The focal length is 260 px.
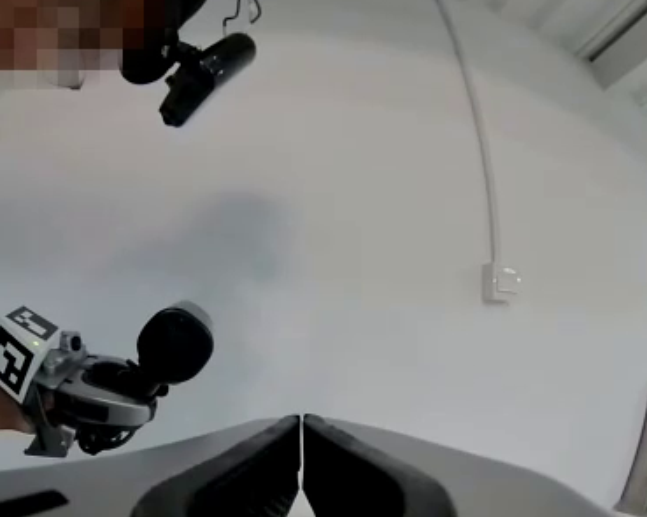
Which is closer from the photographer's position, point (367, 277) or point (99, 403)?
point (99, 403)

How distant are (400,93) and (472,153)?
23.6 centimetres

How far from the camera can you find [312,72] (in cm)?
60.5

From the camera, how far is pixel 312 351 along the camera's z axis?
50.4cm

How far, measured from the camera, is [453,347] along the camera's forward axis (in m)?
0.538

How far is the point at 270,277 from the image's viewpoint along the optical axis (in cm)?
51.6

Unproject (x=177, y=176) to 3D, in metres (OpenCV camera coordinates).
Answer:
(-0.315, -0.186, 0.525)

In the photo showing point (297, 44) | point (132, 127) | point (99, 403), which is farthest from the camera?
point (297, 44)

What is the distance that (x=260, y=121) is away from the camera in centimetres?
56.6

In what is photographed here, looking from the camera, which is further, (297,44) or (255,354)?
(297,44)

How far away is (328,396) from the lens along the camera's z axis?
1.622ft

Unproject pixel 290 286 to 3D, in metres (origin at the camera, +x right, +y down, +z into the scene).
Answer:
(-0.066, 0.055, 0.518)

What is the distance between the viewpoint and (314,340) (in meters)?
0.508

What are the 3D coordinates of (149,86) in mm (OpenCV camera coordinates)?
(-440, -459, 554)

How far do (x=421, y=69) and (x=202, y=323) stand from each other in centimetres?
82.1

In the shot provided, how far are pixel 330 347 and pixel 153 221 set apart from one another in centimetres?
45.8

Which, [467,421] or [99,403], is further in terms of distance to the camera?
[467,421]

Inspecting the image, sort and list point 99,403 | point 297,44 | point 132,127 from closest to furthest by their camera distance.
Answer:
point 99,403
point 132,127
point 297,44

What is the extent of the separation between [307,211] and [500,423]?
69.2 cm

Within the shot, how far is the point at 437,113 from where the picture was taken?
627 mm

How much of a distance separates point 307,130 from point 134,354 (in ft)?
2.026

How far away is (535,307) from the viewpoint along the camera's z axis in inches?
22.67

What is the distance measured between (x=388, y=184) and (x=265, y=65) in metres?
0.436
